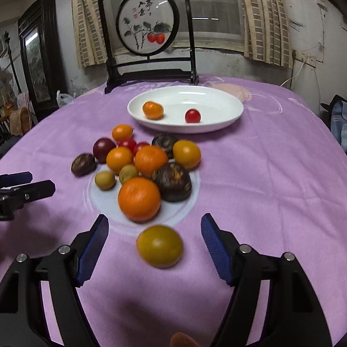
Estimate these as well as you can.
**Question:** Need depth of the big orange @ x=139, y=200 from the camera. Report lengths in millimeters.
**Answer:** 155 millimeters

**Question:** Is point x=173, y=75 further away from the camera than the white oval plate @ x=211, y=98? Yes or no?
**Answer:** Yes

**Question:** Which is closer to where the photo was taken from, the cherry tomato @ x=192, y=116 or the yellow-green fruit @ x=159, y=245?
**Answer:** The yellow-green fruit

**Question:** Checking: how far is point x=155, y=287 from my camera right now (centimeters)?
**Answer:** 12 centimeters

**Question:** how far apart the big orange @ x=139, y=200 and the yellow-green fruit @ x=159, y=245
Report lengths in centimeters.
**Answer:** 5 centimeters

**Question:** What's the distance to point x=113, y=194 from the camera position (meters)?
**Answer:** 0.20 meters

